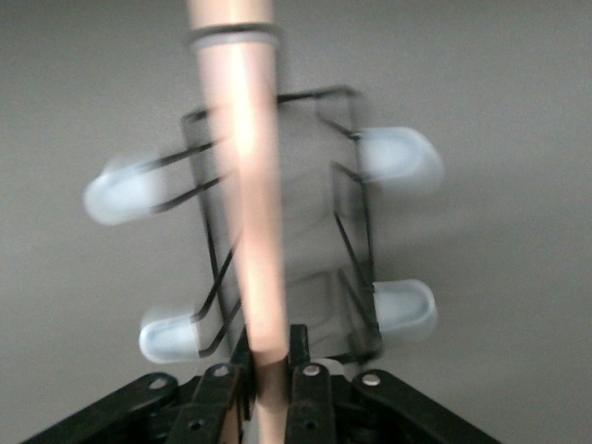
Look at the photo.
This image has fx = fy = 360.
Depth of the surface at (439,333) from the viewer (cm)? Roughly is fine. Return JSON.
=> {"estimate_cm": 31}
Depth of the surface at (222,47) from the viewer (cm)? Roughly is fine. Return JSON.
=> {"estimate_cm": 11}
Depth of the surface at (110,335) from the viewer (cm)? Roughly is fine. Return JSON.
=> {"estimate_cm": 32}
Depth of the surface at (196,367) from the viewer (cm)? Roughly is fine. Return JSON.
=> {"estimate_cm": 32}
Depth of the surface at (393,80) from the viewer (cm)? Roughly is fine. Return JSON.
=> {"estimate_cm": 28}
